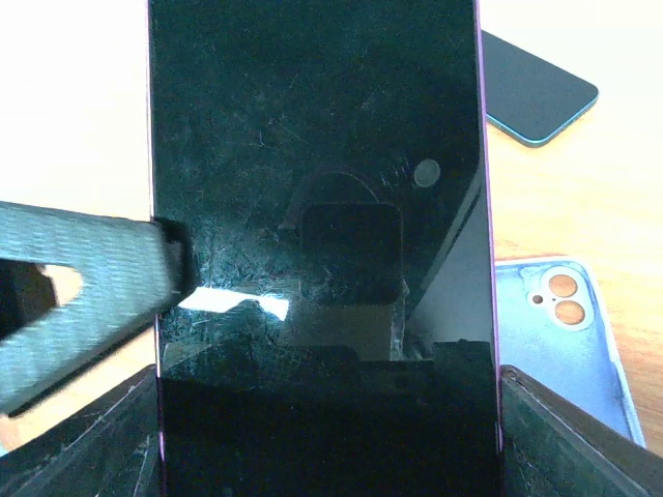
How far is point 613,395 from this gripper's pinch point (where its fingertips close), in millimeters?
198

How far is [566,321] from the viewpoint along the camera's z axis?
240 mm

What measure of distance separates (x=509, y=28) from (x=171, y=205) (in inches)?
15.75

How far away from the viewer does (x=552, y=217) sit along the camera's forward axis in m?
0.274

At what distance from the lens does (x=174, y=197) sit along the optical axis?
0.082 metres

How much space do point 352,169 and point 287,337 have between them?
1.42 inches

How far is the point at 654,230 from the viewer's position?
0.822ft

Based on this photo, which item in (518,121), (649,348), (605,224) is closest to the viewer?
(649,348)

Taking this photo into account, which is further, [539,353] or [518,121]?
[518,121]

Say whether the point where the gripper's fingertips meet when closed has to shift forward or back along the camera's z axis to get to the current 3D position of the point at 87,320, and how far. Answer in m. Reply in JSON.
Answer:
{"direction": "back", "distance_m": 0.026}

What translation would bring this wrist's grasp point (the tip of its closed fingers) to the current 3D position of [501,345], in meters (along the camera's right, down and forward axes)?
(0.103, 0.026, 0.146)

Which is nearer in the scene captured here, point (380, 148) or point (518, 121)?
point (380, 148)

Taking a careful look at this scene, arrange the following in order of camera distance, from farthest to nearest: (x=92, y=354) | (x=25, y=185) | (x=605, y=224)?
(x=25, y=185), (x=605, y=224), (x=92, y=354)

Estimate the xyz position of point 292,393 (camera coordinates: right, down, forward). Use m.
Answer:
(-0.007, 0.029, 0.080)

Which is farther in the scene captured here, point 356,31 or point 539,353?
point 539,353

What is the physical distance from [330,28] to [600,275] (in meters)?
0.242

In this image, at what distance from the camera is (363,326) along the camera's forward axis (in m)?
0.081

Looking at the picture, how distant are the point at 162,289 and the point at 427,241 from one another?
0.051 m

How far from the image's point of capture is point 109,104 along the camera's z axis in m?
0.510

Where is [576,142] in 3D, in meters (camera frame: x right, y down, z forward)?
(0.182, -0.076, 0.296)

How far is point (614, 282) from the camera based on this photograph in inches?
9.57

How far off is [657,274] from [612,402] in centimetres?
8.3

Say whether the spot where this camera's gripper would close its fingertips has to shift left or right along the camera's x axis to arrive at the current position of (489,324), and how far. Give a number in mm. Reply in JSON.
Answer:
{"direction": "right", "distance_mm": 32}

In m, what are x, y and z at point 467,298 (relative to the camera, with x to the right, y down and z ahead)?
(0.028, 0.011, 0.082)

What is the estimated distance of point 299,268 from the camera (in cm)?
8.2

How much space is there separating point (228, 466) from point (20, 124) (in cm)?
62.3

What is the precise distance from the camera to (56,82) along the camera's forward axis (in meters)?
0.556
